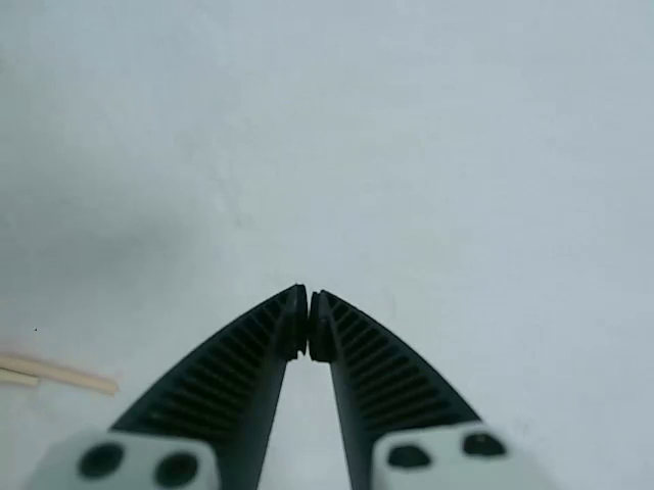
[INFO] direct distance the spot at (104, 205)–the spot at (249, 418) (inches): 6.1
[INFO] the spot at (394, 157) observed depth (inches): 8.5
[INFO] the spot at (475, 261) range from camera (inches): 8.9
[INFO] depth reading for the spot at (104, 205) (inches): 8.3
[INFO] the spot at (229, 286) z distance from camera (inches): 8.5
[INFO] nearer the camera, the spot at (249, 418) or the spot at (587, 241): spot at (249, 418)
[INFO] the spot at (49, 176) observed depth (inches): 8.2
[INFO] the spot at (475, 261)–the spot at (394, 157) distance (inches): 2.5
